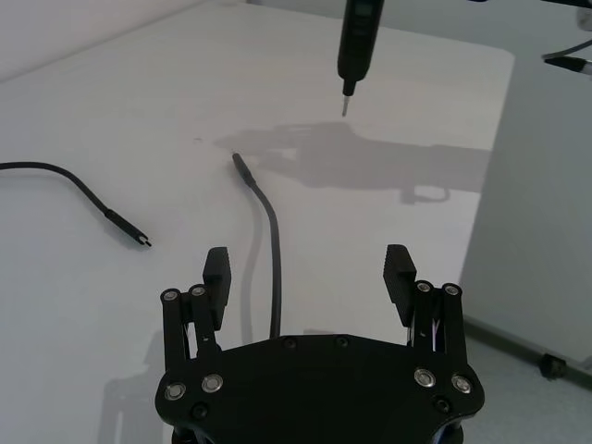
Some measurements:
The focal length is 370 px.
Please determine how far apart the surface at (267, 251) and the surface at (227, 86) are. I need it in metres. Answer: The distance is about 0.25 m.
Report the depth value at the surface at (227, 86). I need it in metres. Answer: Depth: 0.41 m.
Estimate the true distance between the surface at (326, 288) and the surface at (451, 257). I need it in metres. Answer: 0.09 m
